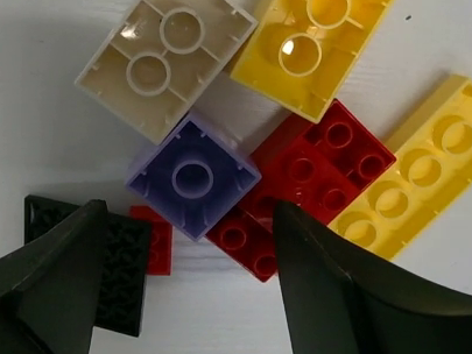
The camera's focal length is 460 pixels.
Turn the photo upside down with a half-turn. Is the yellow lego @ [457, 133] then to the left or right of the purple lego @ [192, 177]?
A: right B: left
B
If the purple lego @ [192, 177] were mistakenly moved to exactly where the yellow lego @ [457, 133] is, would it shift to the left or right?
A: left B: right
B
